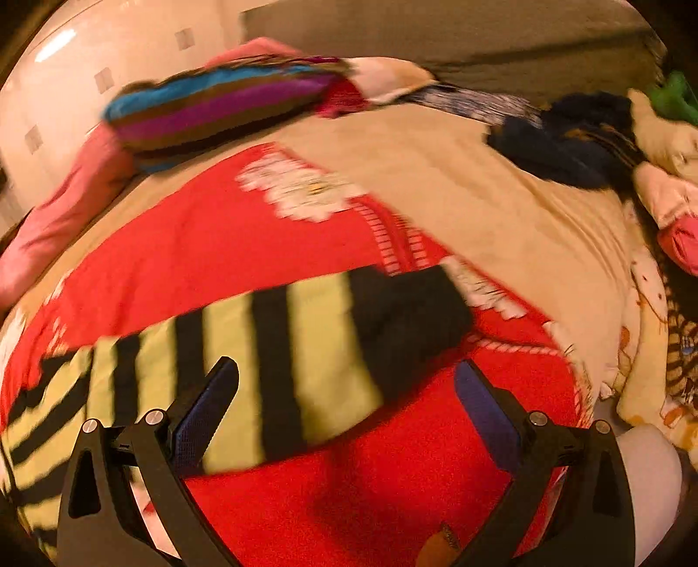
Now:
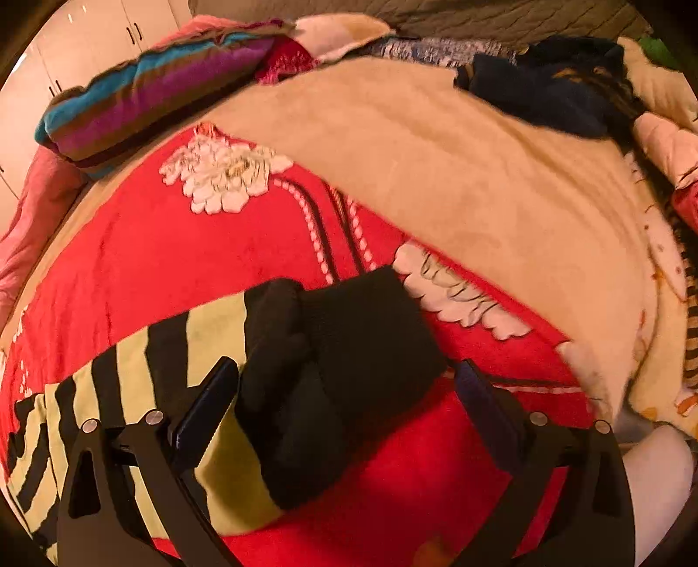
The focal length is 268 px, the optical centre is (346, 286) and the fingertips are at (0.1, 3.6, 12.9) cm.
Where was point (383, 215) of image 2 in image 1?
[432, 236]
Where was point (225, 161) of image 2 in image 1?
[304, 180]
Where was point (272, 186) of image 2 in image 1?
[347, 207]
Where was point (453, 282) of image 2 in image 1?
[476, 281]
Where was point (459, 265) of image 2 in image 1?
[480, 272]
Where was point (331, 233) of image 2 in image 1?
[396, 246]
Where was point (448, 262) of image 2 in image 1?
[473, 269]
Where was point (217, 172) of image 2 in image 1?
[297, 188]
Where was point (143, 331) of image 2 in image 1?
[240, 296]
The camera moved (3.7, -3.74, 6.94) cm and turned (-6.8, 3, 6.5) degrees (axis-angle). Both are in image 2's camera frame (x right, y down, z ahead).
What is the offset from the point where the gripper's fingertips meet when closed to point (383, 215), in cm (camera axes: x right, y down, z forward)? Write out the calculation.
In image 1: (432, 236)
Lens distortion: too large to triangulate
Depth ≈ 17.6 cm
Right of the camera ≈ 2.5 cm
Down from the camera ≈ -4.8 cm
From the fingertips = (right, down, depth) - fingertips = (2.5, -4.8, 17.6) - (0.1, 3.6, 12.9) = (2.4, -8.4, 4.7) cm
Between the fingers? no
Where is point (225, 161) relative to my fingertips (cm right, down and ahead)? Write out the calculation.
In image 1: (304, 180)
Lens distortion: too large to triangulate
Depth ≈ 24.7 cm
Right of the camera ≈ -13.2 cm
Down from the camera ≈ -13.7 cm
From the fingertips = (right, down, depth) - fingertips = (-13.2, -13.7, 24.7) - (0.1, 3.6, 12.9) = (-13.3, -17.3, 11.8) cm
Between the fingers? no
